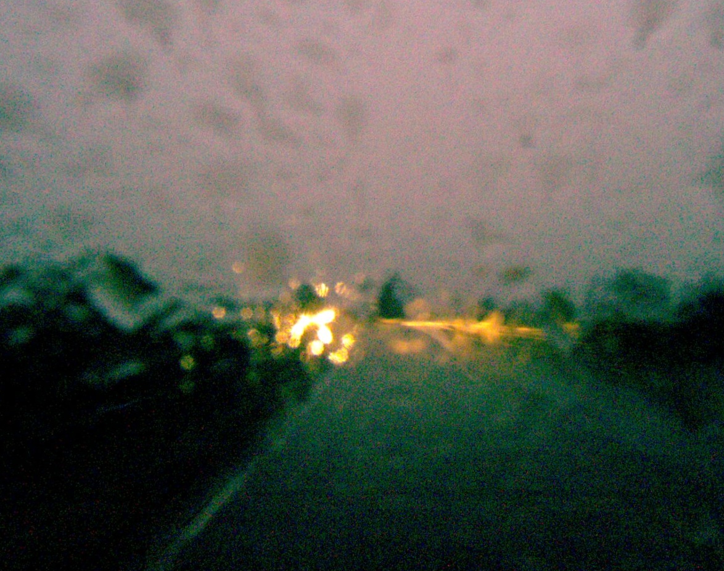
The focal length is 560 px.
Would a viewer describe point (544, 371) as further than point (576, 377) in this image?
Yes

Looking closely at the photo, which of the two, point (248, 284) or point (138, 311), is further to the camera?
point (138, 311)

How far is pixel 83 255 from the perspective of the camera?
6355cm

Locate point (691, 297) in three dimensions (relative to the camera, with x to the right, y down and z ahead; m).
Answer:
(37.19, 1.41, 59.96)

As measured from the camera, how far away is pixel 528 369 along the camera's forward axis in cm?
1390

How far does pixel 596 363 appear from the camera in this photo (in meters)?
14.5

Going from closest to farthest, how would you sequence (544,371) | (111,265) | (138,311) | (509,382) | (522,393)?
(522,393)
(509,382)
(544,371)
(111,265)
(138,311)

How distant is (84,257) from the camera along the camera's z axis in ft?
206

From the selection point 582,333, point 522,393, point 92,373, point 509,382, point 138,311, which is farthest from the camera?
point 138,311

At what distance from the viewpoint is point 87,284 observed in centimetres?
6718

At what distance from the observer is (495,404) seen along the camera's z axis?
9.38 meters

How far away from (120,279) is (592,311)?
51.7 metres

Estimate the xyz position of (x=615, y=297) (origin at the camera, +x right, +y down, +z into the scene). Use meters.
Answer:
(27.07, 1.27, 57.43)

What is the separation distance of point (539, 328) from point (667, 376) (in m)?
14.9

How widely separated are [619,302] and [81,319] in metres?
57.6

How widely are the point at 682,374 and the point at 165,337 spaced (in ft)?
211

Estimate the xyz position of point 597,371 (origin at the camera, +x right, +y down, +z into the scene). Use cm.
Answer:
(575, 209, 1308)

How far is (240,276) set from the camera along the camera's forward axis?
10.1 metres

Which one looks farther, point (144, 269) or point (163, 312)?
point (163, 312)

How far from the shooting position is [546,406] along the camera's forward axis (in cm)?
889

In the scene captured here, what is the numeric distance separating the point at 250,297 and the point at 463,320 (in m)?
32.1

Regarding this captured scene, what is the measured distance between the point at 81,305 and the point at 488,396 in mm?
63702

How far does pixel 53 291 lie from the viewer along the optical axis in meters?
73.7
